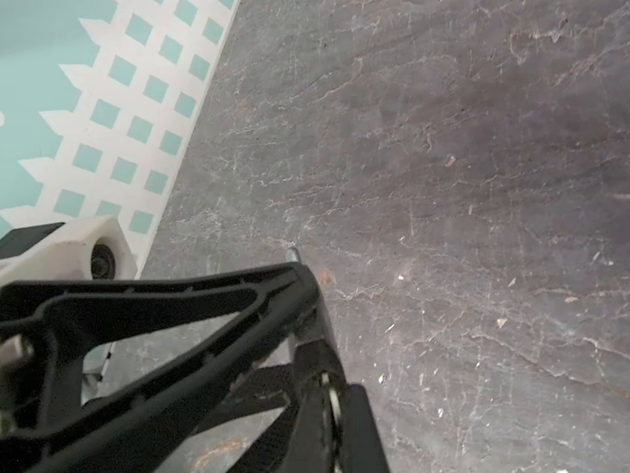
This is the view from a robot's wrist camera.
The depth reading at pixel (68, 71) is 0.521 meters.
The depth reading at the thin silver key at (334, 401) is 0.091 meters.
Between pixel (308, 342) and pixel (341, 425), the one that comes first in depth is pixel (341, 425).
